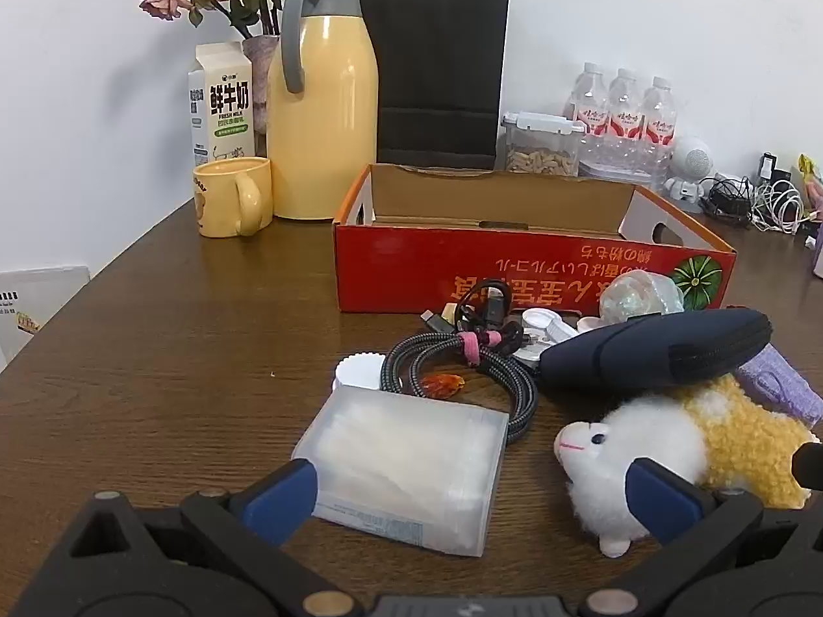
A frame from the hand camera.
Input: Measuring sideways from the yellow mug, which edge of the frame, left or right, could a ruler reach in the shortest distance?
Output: left
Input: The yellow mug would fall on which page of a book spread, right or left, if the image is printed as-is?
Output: left
